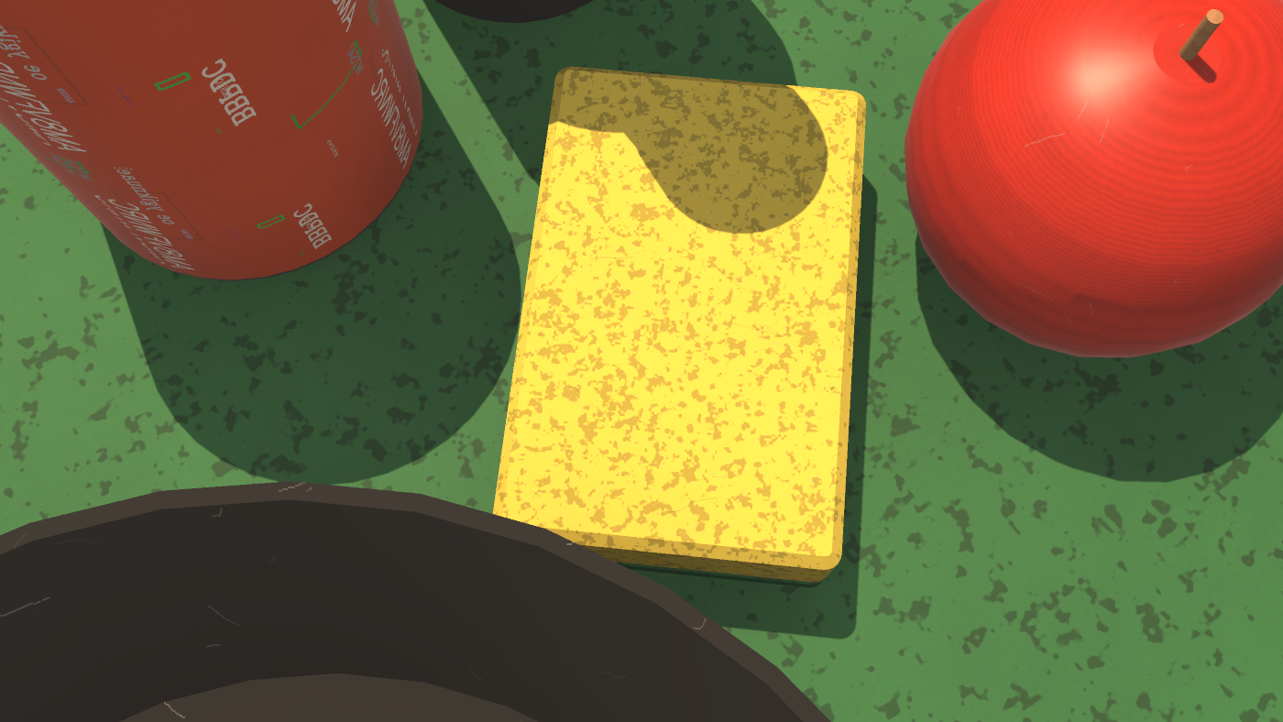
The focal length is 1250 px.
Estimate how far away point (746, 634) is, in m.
0.235
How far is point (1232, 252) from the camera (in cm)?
19.8
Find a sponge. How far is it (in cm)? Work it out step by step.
Position in the image: (690, 325)
Edges: (664, 572), (707, 78)
Size in pixels = √((707 − 664)² + (572 − 78)²) = 496 px
True size ≈ 9.6 cm
Depth = focal length × true size / size in pixels = 1250 × 9.6 / 496 = 24.2 cm
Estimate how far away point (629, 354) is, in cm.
22.7
